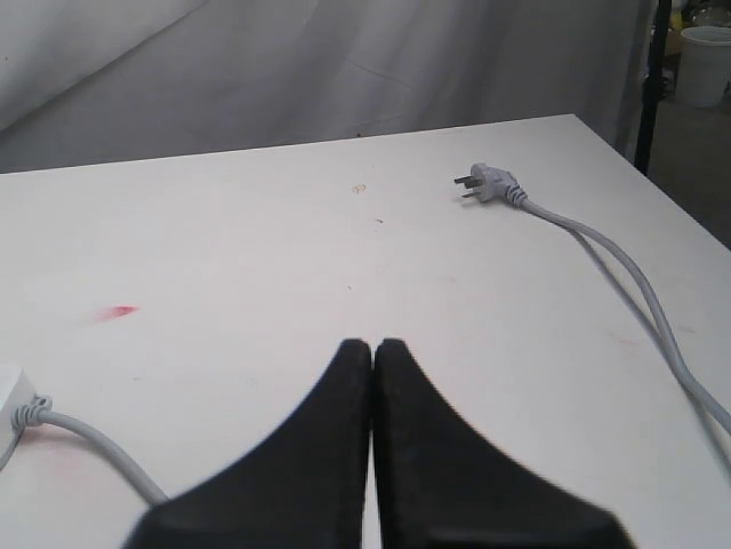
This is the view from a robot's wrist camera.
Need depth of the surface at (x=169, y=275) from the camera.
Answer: About 0.464 m from the camera.
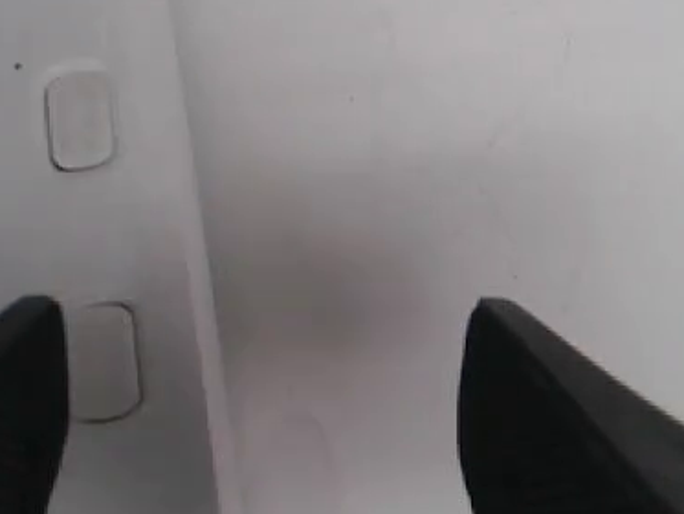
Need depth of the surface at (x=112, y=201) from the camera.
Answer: About 0.151 m from the camera.
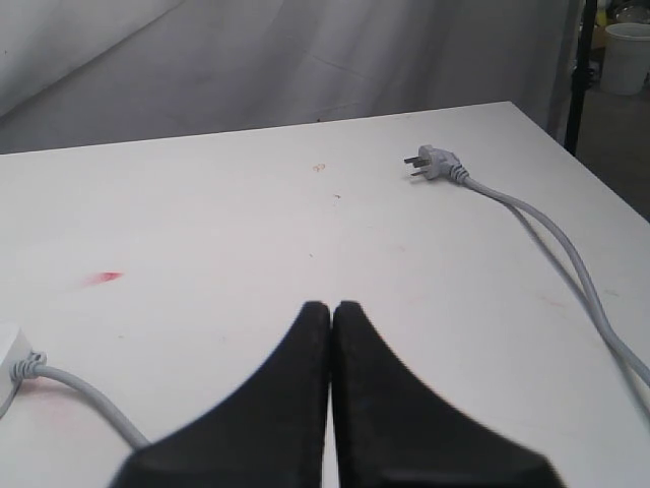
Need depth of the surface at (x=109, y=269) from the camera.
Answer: About 0.436 m from the camera.
